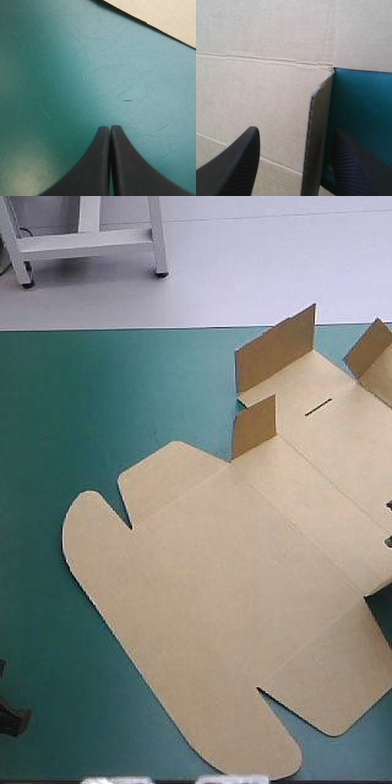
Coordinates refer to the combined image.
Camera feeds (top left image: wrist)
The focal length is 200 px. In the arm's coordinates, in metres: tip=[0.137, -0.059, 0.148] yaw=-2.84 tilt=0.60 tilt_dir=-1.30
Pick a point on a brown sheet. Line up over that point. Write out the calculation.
Brown sheet: pixel (191, 24)
Going straight down, the gripper lands at: (108, 139)
Offset right in the picture ≈ 0.094 m
Offset up in the picture ≈ 0.121 m
Picture right, in the arm's axes = (cos(yaw), sin(yaw)) = (cos(-2.84), sin(-2.84)) = (-0.955, -0.297)
Picture up, in the arm's axes = (-sin(yaw), cos(yaw)) = (0.297, -0.955)
Move = offset right × picture right + offset up × picture up = 0.094 × (-0.955, -0.297) + 0.121 × (0.297, -0.955) = (-0.054, -0.143) m
Target = tip + move = (0.137, -0.059) + (-0.054, -0.143) = (0.083, -0.202) m
Length of the move = √((-0.054)² + (-0.143)²) = 0.153 m
Lined up already (within 0.02 m)? 0.153 ≥ 0.02, so no
